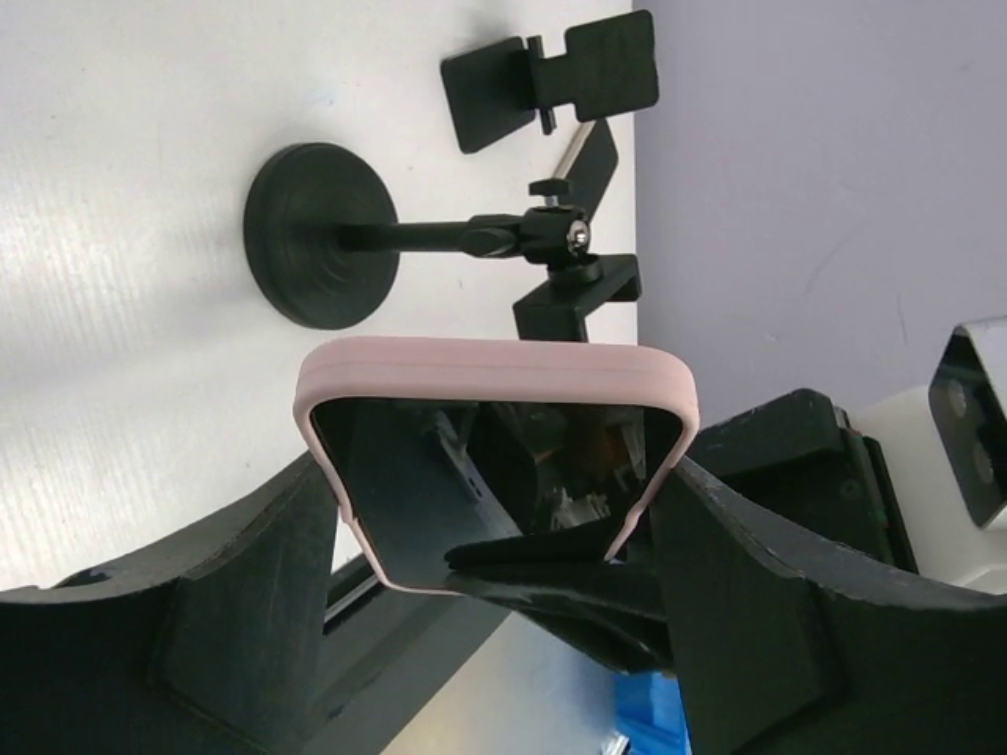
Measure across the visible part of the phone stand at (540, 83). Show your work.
Real size: about 15.9 cm
Opposite edges: (449, 106), (653, 55)
Size in pixels = sqrt((653 - 449)^2 + (106 - 55)^2) = 210 px
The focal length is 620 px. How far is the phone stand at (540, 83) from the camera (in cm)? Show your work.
Distance = focal length * real size / size in pixels = 620 * 15.9 / 210 = 46.9 cm
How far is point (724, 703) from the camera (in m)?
0.100
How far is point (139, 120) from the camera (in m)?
0.286
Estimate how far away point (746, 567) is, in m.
0.090
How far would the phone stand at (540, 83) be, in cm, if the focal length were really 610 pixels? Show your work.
Distance = focal length * real size / size in pixels = 610 * 15.9 / 210 = 46.2 cm
